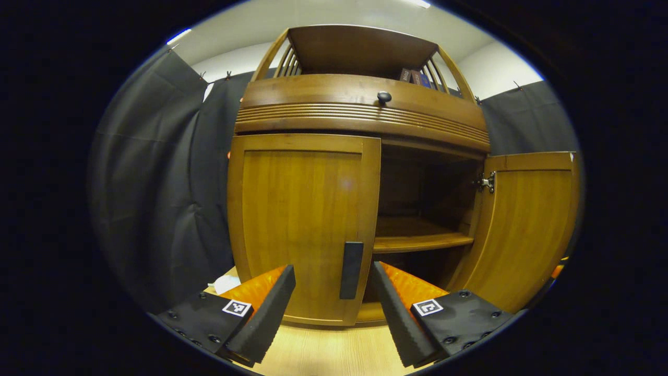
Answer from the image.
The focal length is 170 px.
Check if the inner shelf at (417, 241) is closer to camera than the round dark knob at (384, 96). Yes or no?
no

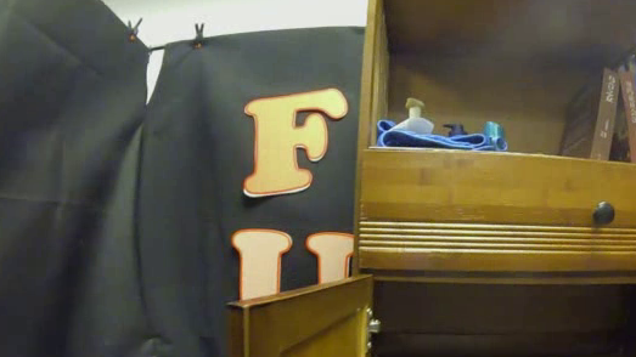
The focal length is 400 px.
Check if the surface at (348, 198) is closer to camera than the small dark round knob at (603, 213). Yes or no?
no

